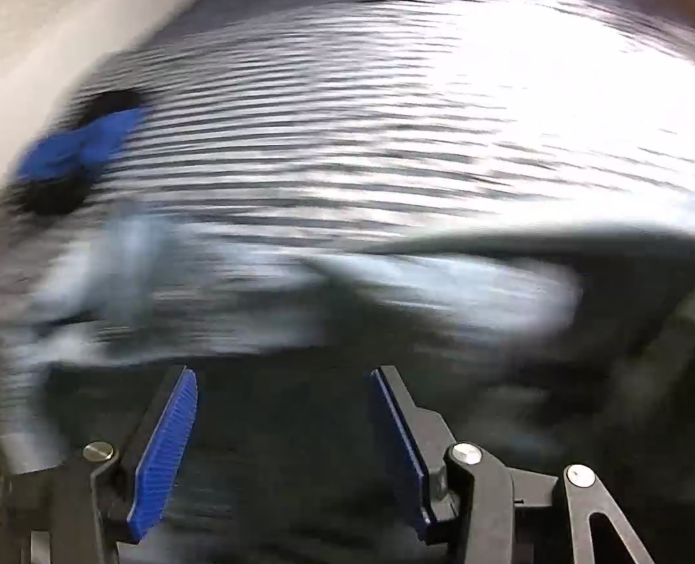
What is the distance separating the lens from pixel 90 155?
459 mm

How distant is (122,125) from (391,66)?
1.302 ft

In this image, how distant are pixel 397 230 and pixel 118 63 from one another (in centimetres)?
94.8

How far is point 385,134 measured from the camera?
418 millimetres

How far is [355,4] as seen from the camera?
25.36 inches

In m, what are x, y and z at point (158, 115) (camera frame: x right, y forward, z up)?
(-0.308, 0.578, 0.282)

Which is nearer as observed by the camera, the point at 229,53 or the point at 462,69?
the point at 462,69

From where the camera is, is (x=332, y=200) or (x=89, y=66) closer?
(x=332, y=200)

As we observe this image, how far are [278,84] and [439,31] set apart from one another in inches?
10.50

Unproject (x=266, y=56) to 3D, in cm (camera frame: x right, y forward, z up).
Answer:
(-12.4, 59.3, 38.2)

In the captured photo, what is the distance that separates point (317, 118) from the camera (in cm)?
46.1

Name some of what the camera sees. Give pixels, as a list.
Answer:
- smeared pale denim [214,288]

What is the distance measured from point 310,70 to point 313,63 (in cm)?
2.4

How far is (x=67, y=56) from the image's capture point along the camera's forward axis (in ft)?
2.277

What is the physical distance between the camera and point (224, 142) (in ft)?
1.576

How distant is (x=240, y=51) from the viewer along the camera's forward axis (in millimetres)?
633

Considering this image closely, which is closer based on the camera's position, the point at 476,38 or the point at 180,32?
the point at 476,38

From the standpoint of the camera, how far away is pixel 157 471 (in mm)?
72
